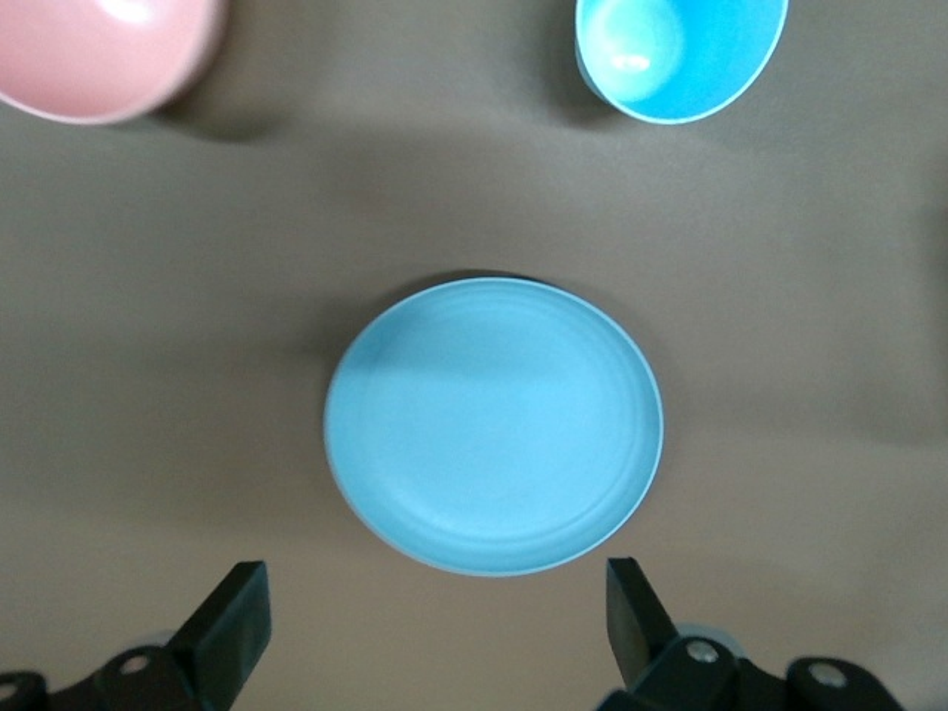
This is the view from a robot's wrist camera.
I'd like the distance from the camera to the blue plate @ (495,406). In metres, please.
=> 0.357 m
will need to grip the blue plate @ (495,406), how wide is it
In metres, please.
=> 0.204 m
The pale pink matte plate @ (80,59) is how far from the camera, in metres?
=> 0.283 m
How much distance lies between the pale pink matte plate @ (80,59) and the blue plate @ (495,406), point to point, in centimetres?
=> 28.5 cm
